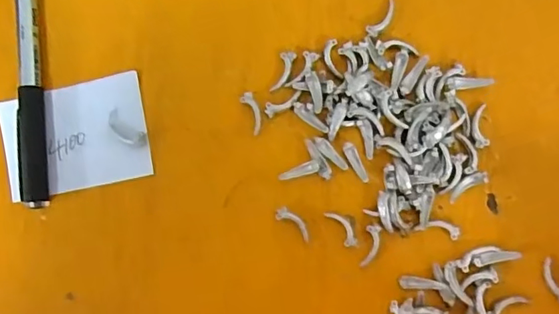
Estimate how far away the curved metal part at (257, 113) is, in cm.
24.9
